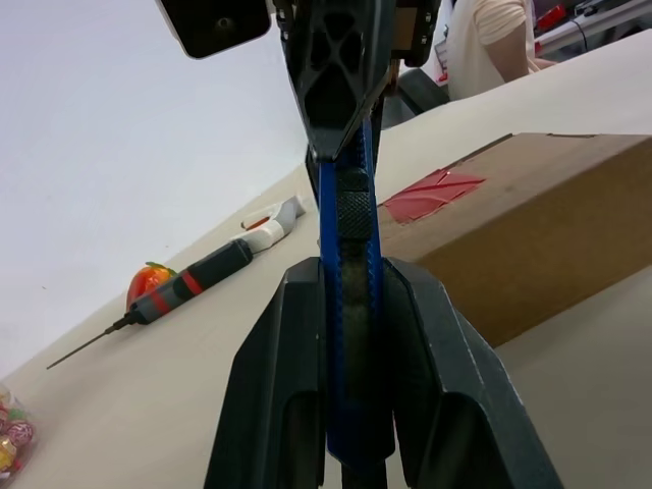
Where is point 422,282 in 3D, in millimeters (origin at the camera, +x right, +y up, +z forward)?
(19, -7, 76)

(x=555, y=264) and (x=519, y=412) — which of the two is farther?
(x=555, y=264)

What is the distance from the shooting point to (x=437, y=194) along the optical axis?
21.5 cm

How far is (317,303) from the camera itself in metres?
0.07

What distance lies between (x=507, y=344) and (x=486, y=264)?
0.126 ft

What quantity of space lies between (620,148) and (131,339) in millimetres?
460

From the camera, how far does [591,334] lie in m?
0.16

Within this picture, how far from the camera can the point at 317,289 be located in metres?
0.07

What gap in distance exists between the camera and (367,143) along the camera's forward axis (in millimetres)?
104

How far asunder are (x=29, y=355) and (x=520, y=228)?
0.66 m

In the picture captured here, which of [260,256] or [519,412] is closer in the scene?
[519,412]

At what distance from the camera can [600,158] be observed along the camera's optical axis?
0.16 metres

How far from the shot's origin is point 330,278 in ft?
0.28

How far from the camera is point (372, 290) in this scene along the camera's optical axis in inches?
3.25

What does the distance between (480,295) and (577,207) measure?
0.05m

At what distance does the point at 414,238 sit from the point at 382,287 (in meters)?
0.10

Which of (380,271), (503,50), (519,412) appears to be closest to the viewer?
(519,412)

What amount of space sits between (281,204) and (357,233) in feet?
1.39

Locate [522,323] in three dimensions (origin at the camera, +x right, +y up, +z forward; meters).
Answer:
(0.084, -0.033, 0.170)

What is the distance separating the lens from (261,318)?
0.07 metres

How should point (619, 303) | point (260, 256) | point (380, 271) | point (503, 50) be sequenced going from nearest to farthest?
point (380, 271)
point (619, 303)
point (260, 256)
point (503, 50)

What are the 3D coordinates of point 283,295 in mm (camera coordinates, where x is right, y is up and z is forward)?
(-7, -9, 73)

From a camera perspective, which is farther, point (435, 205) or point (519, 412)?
point (435, 205)
